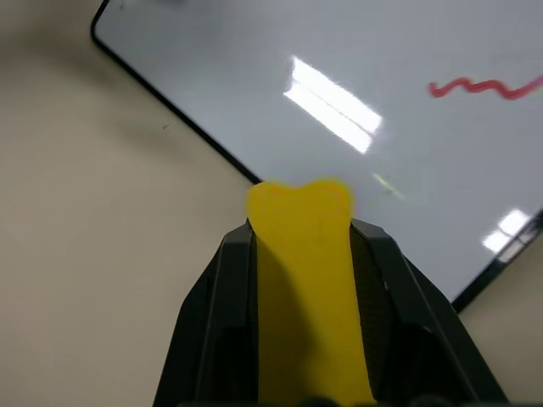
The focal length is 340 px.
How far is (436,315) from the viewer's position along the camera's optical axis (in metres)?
0.062

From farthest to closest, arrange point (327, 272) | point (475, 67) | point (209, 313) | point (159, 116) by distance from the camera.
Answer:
point (159, 116) > point (475, 67) > point (327, 272) > point (209, 313)

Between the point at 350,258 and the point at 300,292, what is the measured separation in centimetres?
1.6

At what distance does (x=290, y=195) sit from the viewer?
97mm

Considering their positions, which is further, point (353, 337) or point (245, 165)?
point (245, 165)

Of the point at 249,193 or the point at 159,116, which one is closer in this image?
the point at 249,193

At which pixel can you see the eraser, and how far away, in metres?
[309, 279], 0.086 metres

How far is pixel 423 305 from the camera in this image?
2.49 inches

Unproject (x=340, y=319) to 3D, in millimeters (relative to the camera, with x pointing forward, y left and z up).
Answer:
(82, -18, -29)

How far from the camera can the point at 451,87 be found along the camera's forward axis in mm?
145

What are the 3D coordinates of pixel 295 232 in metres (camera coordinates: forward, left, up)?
(0.092, -0.008, -0.008)

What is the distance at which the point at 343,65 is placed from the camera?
16.1 centimetres

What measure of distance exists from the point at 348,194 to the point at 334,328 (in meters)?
0.037

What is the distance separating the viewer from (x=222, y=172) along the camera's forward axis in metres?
0.182

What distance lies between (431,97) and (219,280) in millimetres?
130

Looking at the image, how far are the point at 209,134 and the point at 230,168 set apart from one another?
0.024m

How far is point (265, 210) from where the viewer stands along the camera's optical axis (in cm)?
9.6

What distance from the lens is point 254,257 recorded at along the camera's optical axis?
3.32 inches
